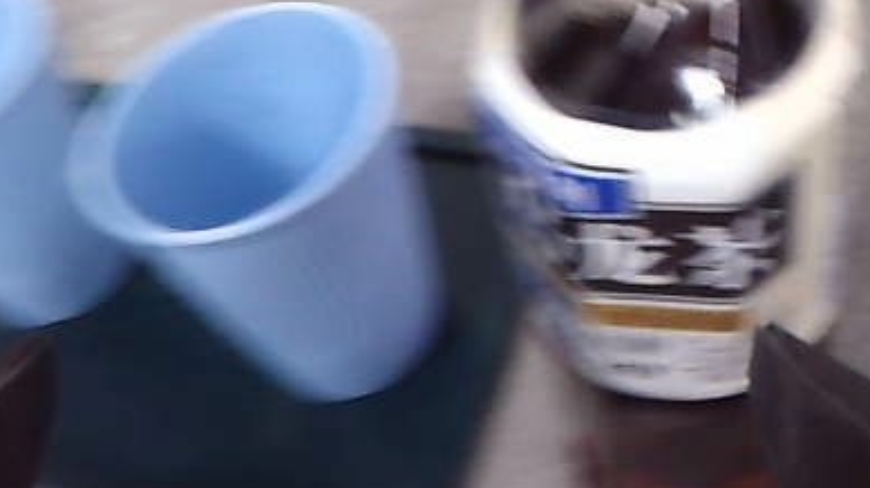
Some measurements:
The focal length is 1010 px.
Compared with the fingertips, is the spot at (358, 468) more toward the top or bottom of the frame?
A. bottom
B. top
A
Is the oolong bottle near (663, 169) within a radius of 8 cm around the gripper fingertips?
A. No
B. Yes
B
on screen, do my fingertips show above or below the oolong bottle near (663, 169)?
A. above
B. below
B
